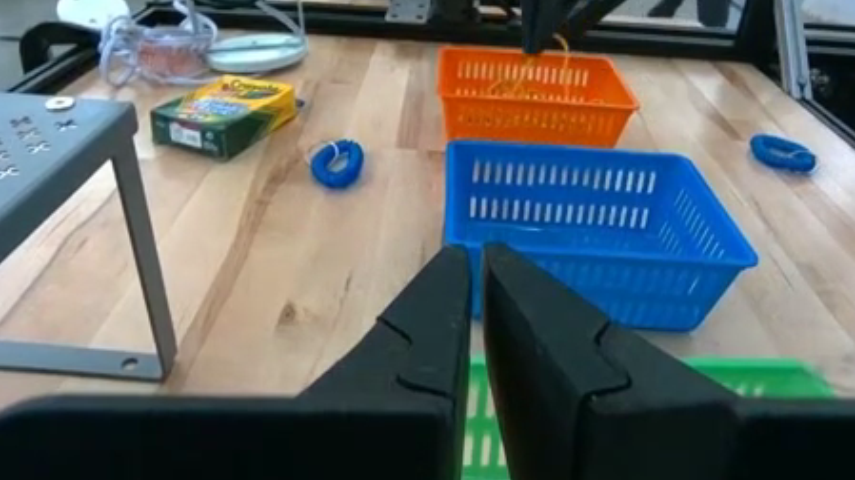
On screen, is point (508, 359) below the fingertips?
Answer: Yes.
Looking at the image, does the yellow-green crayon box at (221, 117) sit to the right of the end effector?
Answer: No.
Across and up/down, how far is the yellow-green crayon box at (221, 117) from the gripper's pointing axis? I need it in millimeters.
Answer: 163 mm left, 75 mm down.
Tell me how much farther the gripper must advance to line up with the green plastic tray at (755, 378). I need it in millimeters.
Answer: About 95 mm.
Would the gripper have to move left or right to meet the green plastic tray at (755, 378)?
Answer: Right.
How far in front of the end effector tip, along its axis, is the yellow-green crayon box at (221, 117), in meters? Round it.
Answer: About 0.36 m.
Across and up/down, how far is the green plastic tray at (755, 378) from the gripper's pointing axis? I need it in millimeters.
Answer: 118 mm right, 103 mm down.
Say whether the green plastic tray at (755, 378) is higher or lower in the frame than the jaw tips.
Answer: Lower.
